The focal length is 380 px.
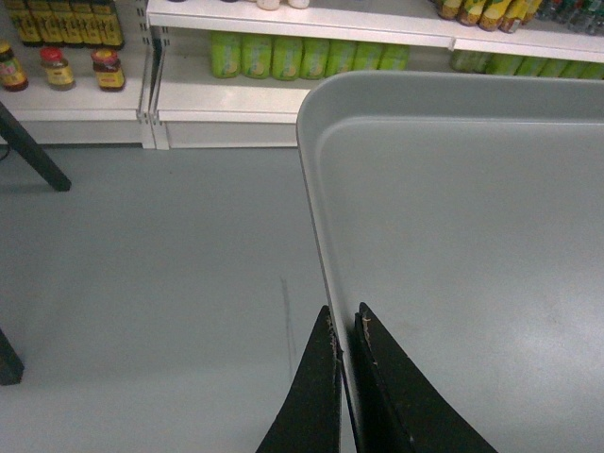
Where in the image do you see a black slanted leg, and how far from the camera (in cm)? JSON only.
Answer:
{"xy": [33, 152], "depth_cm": 95.4}

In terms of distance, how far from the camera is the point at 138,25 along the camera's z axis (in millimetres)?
1338

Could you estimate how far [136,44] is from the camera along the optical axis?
1.366 metres

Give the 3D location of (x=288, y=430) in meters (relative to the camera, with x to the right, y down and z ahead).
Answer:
(-0.003, 0.032, 0.061)

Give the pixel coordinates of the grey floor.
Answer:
(142,284)

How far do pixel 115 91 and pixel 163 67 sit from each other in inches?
8.05

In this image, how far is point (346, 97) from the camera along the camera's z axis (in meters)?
0.137

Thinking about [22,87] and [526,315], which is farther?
[22,87]

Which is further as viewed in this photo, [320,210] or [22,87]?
[22,87]

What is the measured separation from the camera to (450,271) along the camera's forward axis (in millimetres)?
119

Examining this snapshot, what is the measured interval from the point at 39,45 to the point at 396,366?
1651mm

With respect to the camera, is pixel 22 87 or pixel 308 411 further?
pixel 22 87

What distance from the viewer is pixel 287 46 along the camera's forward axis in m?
1.252

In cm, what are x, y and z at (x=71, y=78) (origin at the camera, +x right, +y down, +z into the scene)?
(-71.4, -46.7, 114.2)

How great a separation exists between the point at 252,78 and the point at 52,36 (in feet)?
2.190

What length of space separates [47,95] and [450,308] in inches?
54.19

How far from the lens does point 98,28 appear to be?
4.154ft

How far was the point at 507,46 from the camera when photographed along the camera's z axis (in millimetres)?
1223

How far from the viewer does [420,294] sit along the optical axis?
0.114 m
